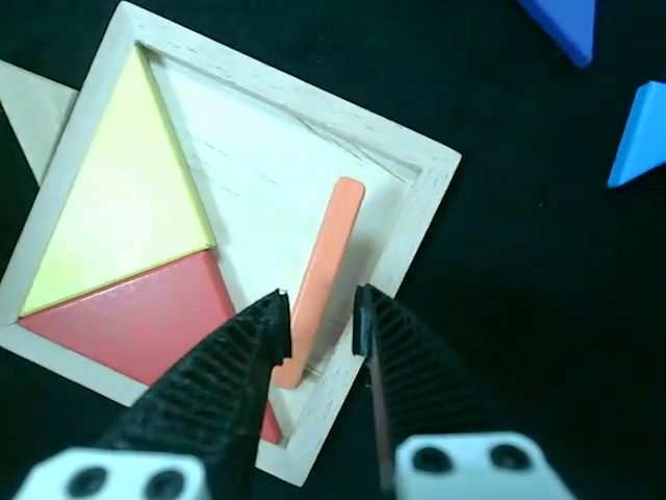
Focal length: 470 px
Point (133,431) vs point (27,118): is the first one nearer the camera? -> yes
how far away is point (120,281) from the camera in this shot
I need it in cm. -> 16.0 cm
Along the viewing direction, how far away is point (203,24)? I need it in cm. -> 16.1 cm
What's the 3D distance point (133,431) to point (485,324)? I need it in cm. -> 11.8 cm
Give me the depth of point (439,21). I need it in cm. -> 15.7 cm
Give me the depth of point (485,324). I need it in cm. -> 16.1 cm
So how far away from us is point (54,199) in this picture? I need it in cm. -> 16.0 cm
